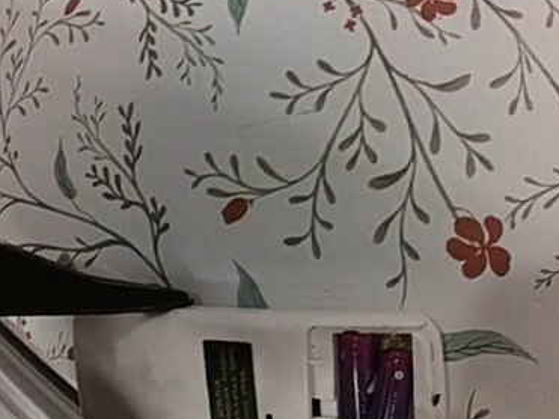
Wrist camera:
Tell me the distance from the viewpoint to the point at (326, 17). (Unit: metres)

0.15 metres or so.

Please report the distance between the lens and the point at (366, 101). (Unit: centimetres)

That's 15 centimetres.

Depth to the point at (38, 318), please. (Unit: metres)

Around 0.22 metres.

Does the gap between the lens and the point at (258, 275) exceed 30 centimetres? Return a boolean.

False

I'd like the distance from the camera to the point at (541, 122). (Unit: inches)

It's about 5 inches away.

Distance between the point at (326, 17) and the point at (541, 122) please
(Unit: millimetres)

~74 millimetres

